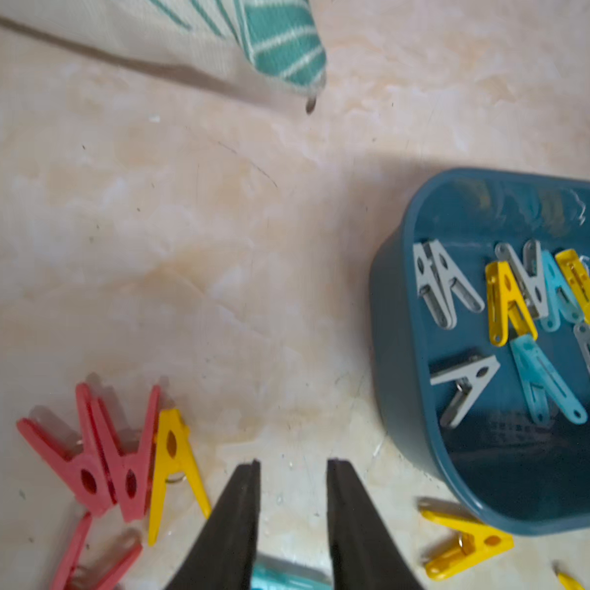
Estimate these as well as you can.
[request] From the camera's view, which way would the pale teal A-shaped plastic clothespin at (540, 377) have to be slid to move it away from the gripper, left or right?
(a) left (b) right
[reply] (b)
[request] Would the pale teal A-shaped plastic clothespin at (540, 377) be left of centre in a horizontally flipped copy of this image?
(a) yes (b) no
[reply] (a)
